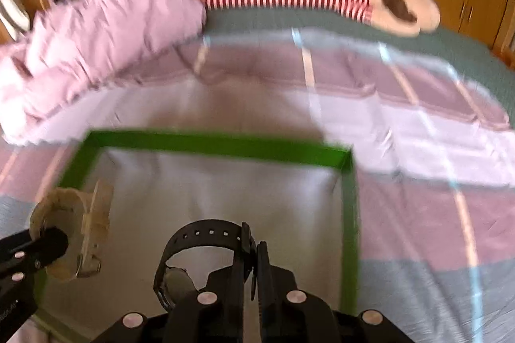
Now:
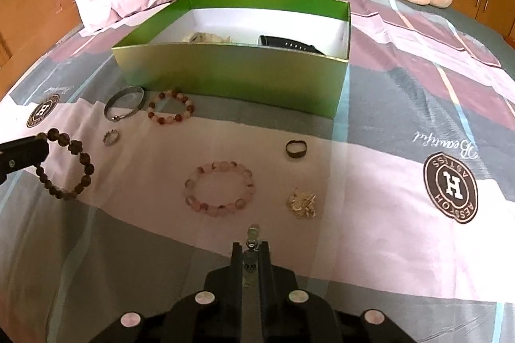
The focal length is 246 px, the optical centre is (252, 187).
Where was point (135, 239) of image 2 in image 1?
out of view
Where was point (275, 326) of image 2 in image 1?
on the gripper
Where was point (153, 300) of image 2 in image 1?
out of view
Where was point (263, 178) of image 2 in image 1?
out of view
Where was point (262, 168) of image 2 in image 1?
out of view
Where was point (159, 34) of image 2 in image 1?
hidden
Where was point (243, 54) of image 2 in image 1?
out of view
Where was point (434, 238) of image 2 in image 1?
out of view
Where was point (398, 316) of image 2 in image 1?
out of view
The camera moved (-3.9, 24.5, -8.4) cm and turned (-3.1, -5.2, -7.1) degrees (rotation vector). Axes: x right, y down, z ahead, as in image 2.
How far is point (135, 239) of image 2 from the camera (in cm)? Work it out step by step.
Same point in image 1: out of view, so can't triangulate
Depth by eye: about 18.8 cm
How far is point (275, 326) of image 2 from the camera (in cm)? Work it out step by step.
Same point in image 1: it moves with the camera, so can't triangulate
Depth by eye: about 6.9 cm
